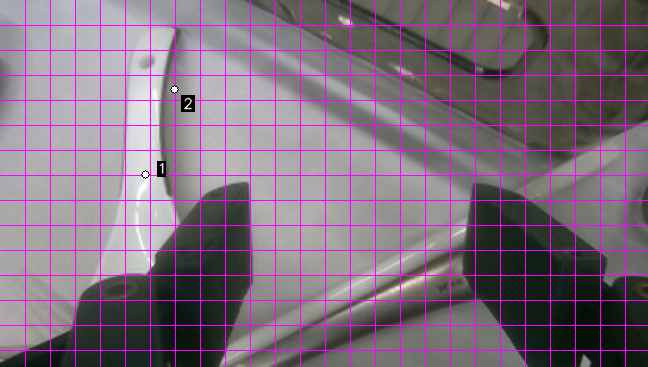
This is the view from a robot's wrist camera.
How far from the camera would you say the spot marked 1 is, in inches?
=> 5.4
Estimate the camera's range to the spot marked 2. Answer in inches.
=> 6.1
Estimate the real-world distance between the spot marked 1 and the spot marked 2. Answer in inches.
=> 1.5
